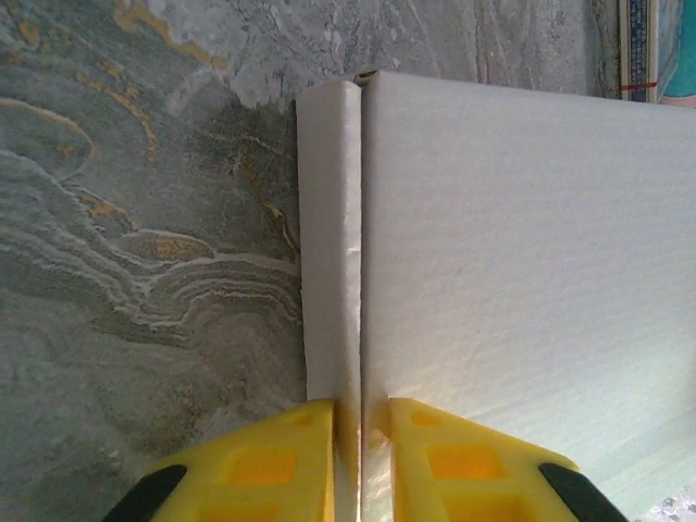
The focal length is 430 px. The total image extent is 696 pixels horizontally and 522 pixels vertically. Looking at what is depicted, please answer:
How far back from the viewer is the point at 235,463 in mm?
68

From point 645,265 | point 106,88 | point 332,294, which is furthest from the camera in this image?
point 645,265

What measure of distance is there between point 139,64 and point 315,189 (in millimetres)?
38

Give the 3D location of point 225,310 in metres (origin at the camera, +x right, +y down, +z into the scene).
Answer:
(-0.027, 0.010, 0.091)

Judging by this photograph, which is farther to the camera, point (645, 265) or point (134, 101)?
point (645, 265)

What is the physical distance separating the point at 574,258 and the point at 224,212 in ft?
0.331

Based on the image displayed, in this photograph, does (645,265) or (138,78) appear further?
(645,265)

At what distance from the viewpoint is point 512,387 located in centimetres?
12.2

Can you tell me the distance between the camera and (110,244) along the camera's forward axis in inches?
2.86

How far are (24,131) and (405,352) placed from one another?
3.07 inches

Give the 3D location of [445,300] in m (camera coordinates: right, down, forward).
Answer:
(0.021, 0.009, 0.098)

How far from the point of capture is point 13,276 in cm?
6.4

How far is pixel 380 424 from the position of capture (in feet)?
0.304

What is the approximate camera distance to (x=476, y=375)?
0.363ft

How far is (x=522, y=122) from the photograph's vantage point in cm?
10.1

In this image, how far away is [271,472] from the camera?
70 millimetres

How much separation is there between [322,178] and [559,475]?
0.064 metres

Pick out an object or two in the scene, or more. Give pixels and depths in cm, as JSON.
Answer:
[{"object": "box", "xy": [511, 272], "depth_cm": 11.0}]
